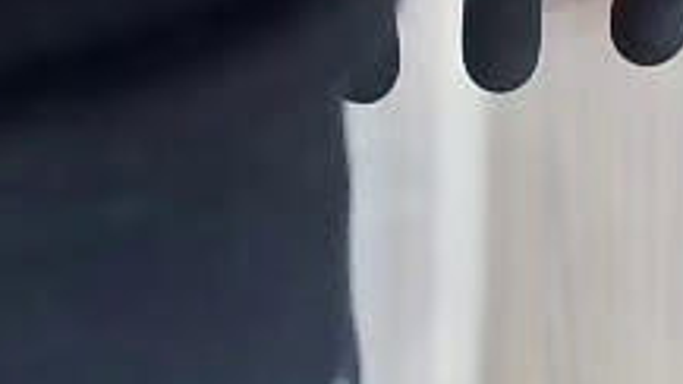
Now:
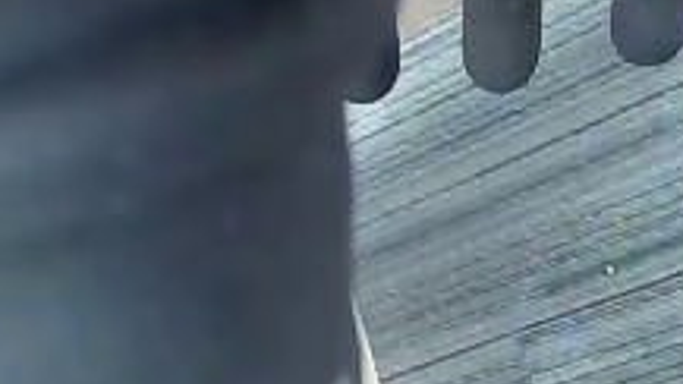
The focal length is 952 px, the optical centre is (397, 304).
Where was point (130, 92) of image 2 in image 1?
on the gripper
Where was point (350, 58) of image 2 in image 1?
on the gripper
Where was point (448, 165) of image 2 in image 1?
out of view
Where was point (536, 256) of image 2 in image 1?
out of view
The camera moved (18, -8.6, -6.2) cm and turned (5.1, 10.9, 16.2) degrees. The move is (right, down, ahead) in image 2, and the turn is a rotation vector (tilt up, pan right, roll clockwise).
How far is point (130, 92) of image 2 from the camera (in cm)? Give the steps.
Same point in image 1: it moves with the camera, so can't triangulate
Depth ≈ 3.8 cm
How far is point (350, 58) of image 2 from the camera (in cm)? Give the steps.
Same point in image 1: it moves with the camera, so can't triangulate
Depth ≈ 4.7 cm
